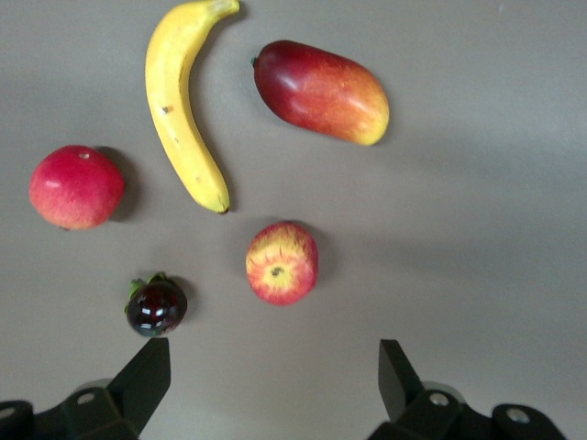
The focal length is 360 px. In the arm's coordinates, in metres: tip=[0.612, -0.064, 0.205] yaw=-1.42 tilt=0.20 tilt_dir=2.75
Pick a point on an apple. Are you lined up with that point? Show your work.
Apple: pixel (282, 264)
Where the gripper would land: (303, 248)
Offset right in the picture ≈ -0.018 m
Offset up in the picture ≈ -0.012 m
Picture right, in the arm's axes = (cos(yaw), sin(yaw)) = (cos(-1.42), sin(-1.42)) = (0.150, -0.989)
Picture up, in the arm's axes = (-sin(yaw), cos(yaw)) = (0.989, 0.150)
Move = offset right · picture right + offset up · picture up = -0.018 · (0.150, -0.989) + (-0.012) · (0.989, 0.150) = (-0.015, 0.016) m
Goal = tip + move = (0.612, -0.064) + (-0.015, 0.016) = (0.597, -0.048) m
Length of the move = √((-0.015)² + 0.016²) = 0.022 m
Lined up (within 0.02 m)? 0.022 ≥ 0.02, so no
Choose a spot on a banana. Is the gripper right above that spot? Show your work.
Banana: pixel (174, 87)
Where the gripper would land: (303, 248)
Offset right in the picture ≈ -0.112 m
Offset up in the picture ≈ 0.139 m
Picture right, in the arm's axes = (cos(yaw), sin(yaw)) = (cos(-1.42), sin(-1.42)) = (0.150, -0.989)
Picture up, in the arm's axes = (-sin(yaw), cos(yaw)) = (0.989, 0.150)
Move = offset right · picture right + offset up · picture up = -0.112 · (0.150, -0.989) + 0.139 · (0.989, 0.150) = (0.121, 0.132) m
Goal = tip + move = (0.612, -0.064) + (0.121, 0.132) = (0.733, 0.068) m
Length of the move = √(0.121² + 0.132²) = 0.179 m
Lined up (within 0.02 m)? 0.179 ≥ 0.02, so no
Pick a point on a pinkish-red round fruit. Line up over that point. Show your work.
Pinkish-red round fruit: pixel (77, 186)
Where the gripper would land: (303, 248)
Offset right in the picture ≈ -0.198 m
Offset up in the picture ≈ 0.057 m
Picture right, in the arm's axes = (cos(yaw), sin(yaw)) = (cos(-1.42), sin(-1.42)) = (0.150, -0.989)
Picture up, in the arm's axes = (-sin(yaw), cos(yaw)) = (0.989, 0.150)
Move = offset right · picture right + offset up · picture up = -0.198 · (0.150, -0.989) + 0.057 · (0.989, 0.150) = (0.027, 0.204) m
Goal = tip + move = (0.612, -0.064) + (0.027, 0.204) = (0.639, 0.140) m
Length of the move = √(0.027² + 0.204²) = 0.206 m
Lined up before the move (within 0.02 m)? 0.206 ≥ 0.02, so no
